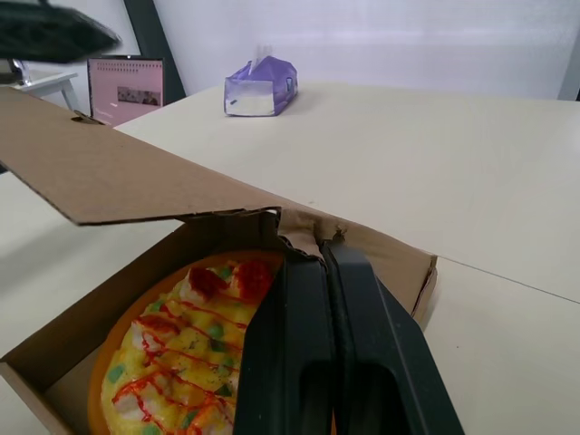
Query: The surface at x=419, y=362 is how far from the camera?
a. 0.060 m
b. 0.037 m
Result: a. 0.060 m
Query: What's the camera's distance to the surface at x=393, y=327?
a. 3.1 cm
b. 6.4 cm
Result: b. 6.4 cm
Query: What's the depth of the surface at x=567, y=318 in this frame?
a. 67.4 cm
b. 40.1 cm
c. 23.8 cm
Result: c. 23.8 cm
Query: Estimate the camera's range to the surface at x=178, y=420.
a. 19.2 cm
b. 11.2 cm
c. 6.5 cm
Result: a. 19.2 cm
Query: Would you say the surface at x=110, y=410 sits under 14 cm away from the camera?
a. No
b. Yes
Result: a. No
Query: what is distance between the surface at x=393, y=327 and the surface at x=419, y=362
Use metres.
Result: 0.007 m.
